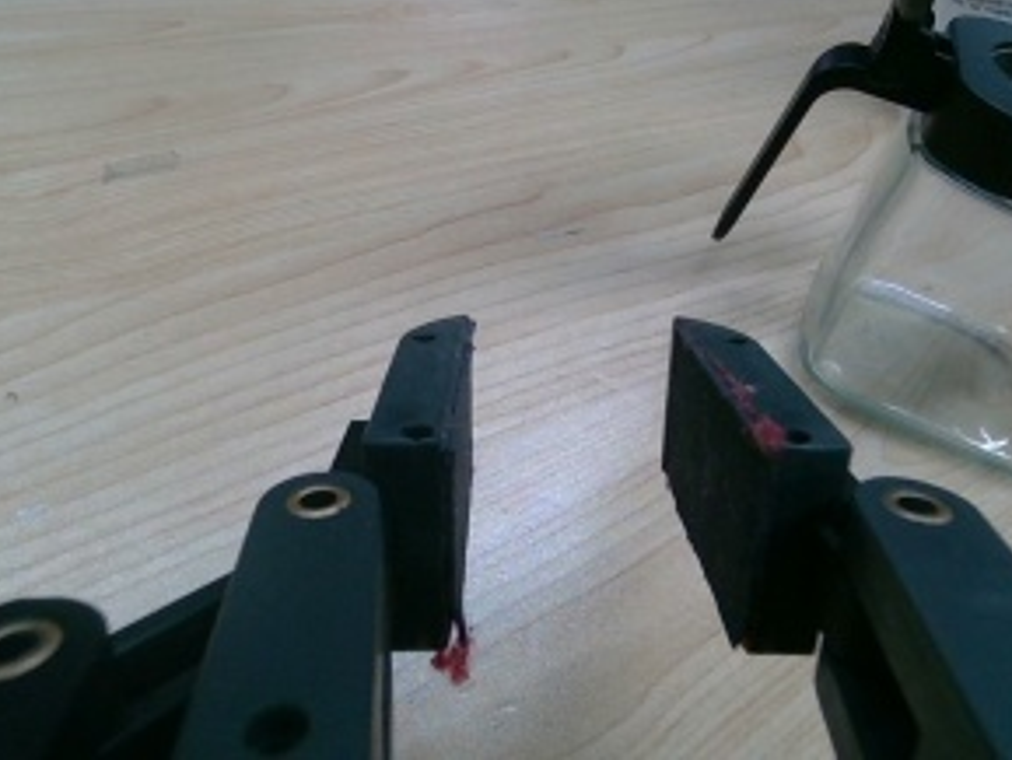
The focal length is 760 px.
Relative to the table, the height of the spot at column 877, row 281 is 3.8 centimetres.
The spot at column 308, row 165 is 0.0 centimetres above the table.
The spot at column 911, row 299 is 3.8 centimetres above the table.
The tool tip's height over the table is 5.2 centimetres.
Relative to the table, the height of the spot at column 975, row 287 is 4.7 centimetres.
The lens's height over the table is 13.2 centimetres.
